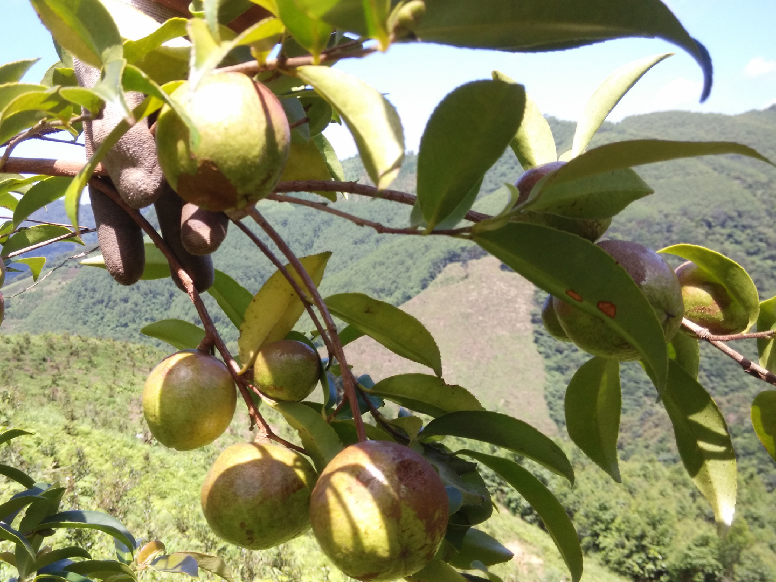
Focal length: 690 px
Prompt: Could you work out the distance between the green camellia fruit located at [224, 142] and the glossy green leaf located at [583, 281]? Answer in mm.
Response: Close to 125 mm.

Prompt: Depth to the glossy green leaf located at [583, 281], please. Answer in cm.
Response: 22.7 cm.

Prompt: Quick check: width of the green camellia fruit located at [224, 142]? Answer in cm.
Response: Somewhere near 4.0 cm.

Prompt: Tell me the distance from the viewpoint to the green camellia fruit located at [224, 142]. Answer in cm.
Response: It's roughly 20.0 cm from the lens.

